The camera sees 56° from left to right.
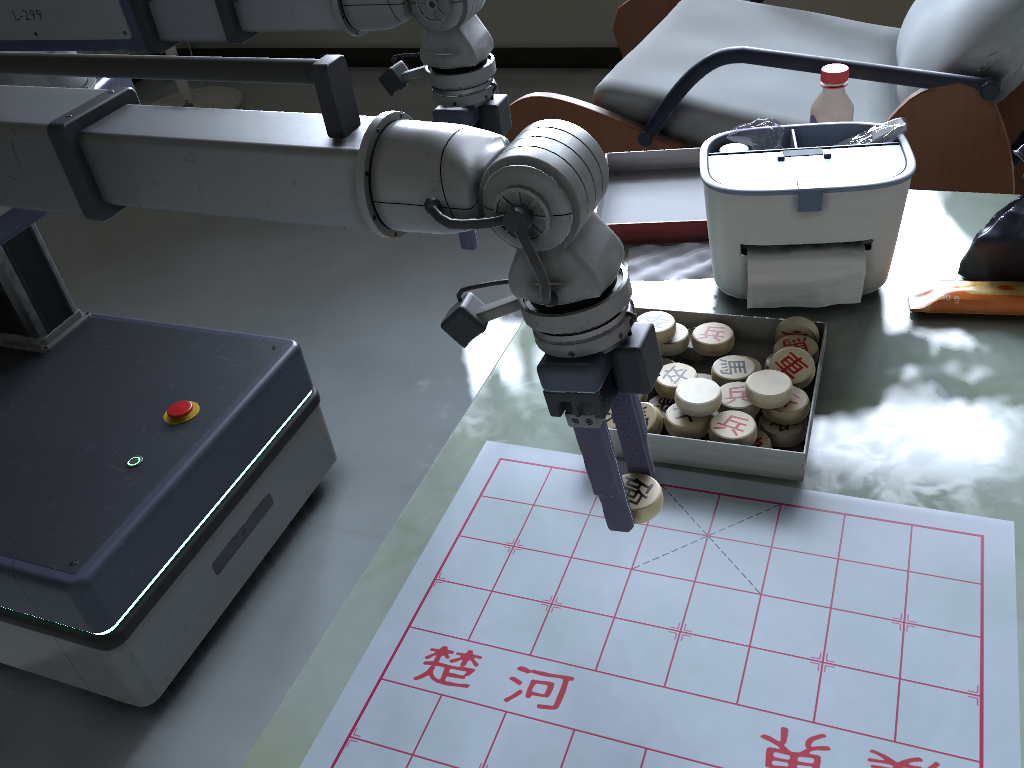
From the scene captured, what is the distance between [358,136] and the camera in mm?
579

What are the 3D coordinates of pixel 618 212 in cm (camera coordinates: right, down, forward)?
(13.3, -21.4, 119.6)

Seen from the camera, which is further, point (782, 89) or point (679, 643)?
point (782, 89)

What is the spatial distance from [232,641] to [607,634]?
2.499 feet

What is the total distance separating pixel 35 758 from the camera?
1.186m

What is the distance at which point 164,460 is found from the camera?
3.941ft

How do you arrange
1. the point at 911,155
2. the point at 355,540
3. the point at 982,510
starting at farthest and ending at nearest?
1. the point at 355,540
2. the point at 911,155
3. the point at 982,510

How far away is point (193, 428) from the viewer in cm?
124.6

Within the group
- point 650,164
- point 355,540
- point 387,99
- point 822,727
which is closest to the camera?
point 822,727

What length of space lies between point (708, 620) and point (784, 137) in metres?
0.556

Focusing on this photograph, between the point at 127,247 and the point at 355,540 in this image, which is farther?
the point at 127,247

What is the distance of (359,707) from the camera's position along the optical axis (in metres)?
0.676

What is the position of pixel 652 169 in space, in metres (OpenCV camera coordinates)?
(0.188, -0.286, 1.278)

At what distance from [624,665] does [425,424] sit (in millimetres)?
966

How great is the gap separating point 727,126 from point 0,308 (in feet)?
3.650

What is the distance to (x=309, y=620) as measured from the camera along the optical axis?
1303 millimetres

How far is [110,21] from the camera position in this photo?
101.6cm

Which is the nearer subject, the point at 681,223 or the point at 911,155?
the point at 911,155

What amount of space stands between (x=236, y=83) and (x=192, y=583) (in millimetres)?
2336

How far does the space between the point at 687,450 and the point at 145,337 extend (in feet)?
3.117

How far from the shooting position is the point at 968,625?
0.663 m

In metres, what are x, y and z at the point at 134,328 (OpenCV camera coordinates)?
(-0.578, -0.085, 1.467)

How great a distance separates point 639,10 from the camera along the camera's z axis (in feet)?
6.048
